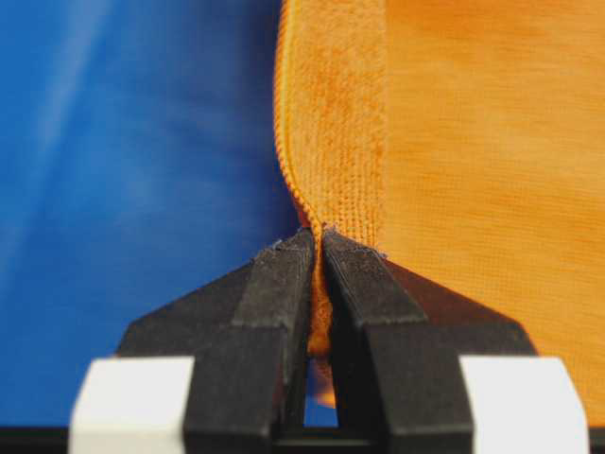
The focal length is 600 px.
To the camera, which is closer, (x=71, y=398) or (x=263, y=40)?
(x=71, y=398)

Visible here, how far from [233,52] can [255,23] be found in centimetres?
1.8

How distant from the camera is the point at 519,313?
8.45 inches

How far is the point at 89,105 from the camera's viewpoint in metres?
0.261

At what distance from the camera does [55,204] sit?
248 millimetres

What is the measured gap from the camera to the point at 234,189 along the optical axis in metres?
0.251

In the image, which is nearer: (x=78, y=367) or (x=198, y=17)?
(x=78, y=367)

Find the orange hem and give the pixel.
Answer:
[321,285]

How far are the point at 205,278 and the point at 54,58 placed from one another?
0.123 m

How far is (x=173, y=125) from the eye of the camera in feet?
0.851

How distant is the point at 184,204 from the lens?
249 mm

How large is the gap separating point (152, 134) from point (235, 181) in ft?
0.137

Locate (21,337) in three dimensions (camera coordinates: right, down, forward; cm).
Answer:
(-10.5, 4.4, 23.2)

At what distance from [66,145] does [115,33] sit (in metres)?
0.057

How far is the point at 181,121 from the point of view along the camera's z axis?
260 millimetres

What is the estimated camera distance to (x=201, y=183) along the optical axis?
0.252m

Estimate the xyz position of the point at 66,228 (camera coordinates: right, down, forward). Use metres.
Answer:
(-0.092, 0.002, 0.245)
